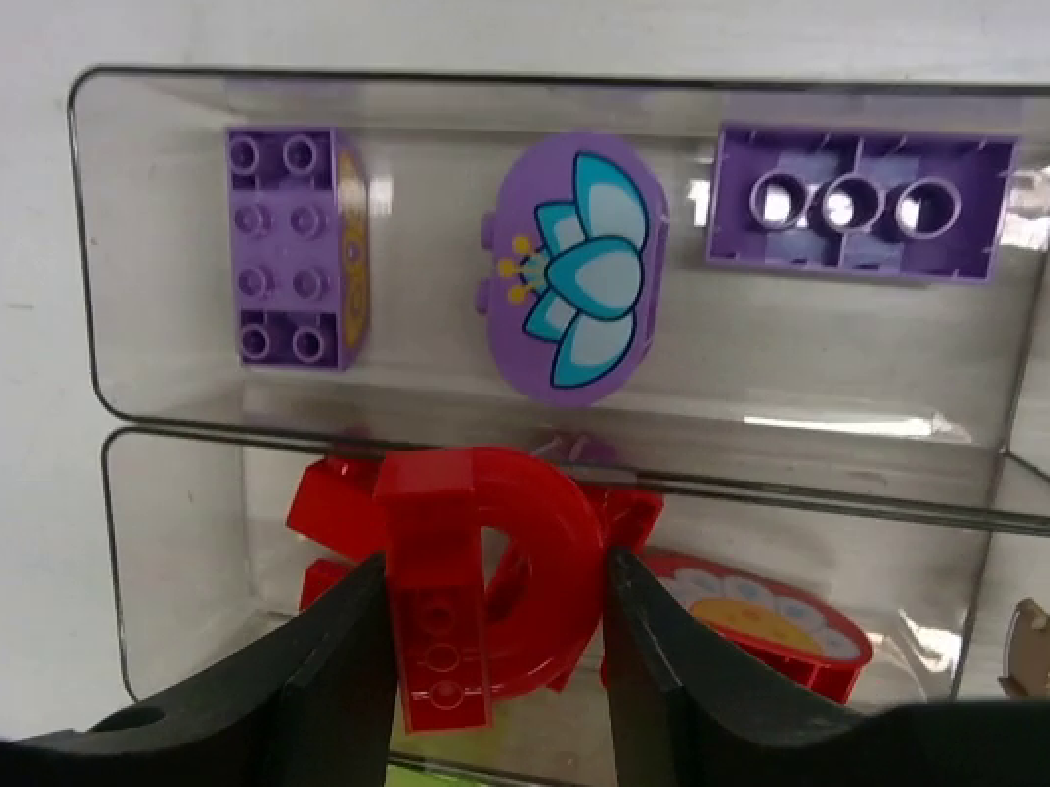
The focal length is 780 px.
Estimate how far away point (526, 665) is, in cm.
14.3
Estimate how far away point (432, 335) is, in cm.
22.5
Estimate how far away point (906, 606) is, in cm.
21.9
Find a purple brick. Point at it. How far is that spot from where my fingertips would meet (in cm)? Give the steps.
Where the fingertips would meet: pixel (504, 565), depth ≈ 14.9 cm
Purple brick: pixel (297, 180), depth ≈ 20.6 cm
Ahead = object depth - fingertip depth = 20.6 - 14.9 = 5.7 cm
Right of the fingertips ≈ -5.7 cm
Down from the fingertips ≈ -9.4 cm
Distance = √(ahead² + right² + down²) = √(5.7² + (-5.7)² + (-9.4)²) = 12.4 cm
